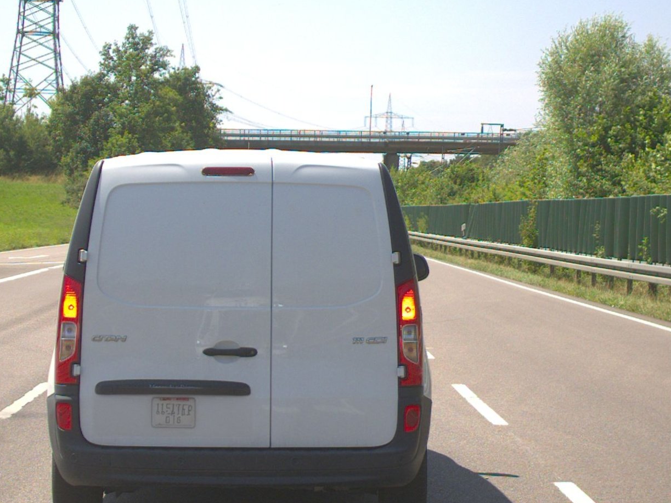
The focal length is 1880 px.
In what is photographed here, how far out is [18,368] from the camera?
57.5 feet

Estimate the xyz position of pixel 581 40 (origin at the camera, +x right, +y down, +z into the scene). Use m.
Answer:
(7.38, -6.29, 56.40)

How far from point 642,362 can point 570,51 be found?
37358 millimetres

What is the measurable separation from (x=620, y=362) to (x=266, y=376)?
11.7 meters

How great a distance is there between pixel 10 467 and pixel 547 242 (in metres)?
37.8

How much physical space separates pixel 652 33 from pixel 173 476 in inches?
1943

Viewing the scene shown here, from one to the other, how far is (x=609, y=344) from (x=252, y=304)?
14.5 meters

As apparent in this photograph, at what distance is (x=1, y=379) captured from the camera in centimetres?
1647

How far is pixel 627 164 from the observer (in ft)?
172

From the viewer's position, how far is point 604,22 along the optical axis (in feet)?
187

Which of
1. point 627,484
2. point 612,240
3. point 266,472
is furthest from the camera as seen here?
point 612,240

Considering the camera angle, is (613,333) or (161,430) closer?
(161,430)

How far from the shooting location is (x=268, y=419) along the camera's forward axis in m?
8.20

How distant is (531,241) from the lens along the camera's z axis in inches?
2050

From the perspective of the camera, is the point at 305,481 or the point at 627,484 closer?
the point at 305,481

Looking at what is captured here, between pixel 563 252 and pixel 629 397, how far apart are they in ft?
92.3

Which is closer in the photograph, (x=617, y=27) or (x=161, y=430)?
(x=161, y=430)

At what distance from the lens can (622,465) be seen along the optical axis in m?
11.4

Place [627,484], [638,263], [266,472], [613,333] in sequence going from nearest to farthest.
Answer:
[266,472] < [627,484] < [613,333] < [638,263]

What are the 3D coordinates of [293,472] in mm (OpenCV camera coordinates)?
(-181, 955, 8183)

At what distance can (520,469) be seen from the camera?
11148 millimetres

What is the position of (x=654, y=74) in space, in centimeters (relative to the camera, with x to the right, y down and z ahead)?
(928, -512, 5492)

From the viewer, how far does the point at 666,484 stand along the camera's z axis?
34.8 feet
